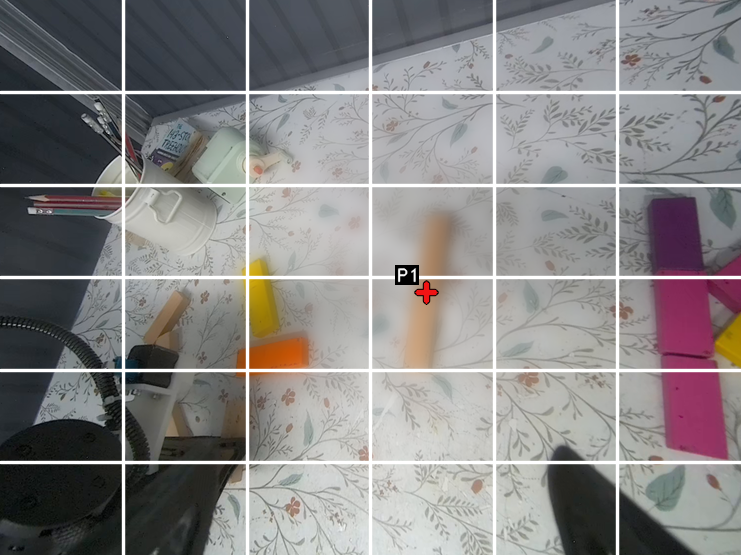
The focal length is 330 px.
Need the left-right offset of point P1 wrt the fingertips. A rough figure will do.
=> right: 0.04m
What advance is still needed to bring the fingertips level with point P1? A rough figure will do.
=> 0.23m
